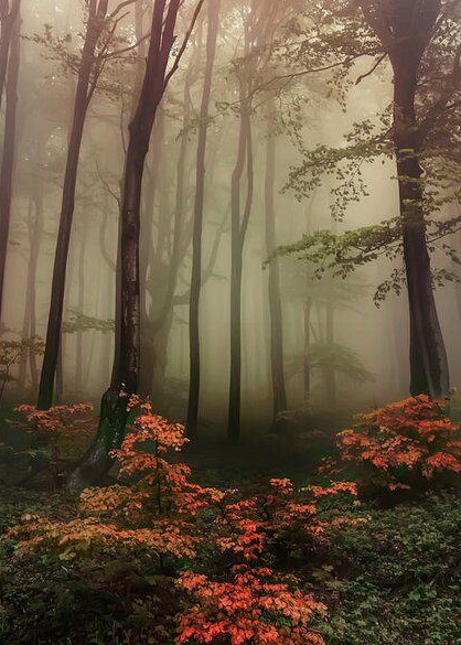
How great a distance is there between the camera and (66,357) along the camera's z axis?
776cm

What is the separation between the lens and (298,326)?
1038cm

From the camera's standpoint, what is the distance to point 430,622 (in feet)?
14.1

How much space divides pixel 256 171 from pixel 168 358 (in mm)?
4002

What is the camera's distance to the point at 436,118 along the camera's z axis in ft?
20.8

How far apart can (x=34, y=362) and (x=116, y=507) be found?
2.91 meters

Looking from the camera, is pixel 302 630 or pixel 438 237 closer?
pixel 302 630

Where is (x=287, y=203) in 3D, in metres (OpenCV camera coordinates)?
(0.95, -2.00, 7.95)

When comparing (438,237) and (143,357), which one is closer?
(438,237)

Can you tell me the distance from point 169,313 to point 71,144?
3.44m

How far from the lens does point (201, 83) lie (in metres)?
9.76

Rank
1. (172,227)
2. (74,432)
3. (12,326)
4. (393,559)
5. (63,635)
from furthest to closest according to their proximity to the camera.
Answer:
(172,227)
(12,326)
(74,432)
(393,559)
(63,635)

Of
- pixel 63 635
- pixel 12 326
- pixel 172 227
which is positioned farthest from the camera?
pixel 172 227

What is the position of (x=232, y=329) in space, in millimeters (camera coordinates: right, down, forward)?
(24, 116, 7953)

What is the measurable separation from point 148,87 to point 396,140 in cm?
360

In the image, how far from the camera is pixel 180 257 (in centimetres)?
1024

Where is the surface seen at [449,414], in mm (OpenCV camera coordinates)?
(2540, 1066, 5466)

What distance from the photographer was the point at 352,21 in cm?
708

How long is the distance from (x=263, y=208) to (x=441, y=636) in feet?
21.5

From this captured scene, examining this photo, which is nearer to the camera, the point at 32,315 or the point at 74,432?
the point at 74,432

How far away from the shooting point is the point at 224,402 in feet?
25.2

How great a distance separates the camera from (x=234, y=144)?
9293mm

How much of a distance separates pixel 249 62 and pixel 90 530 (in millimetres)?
7631
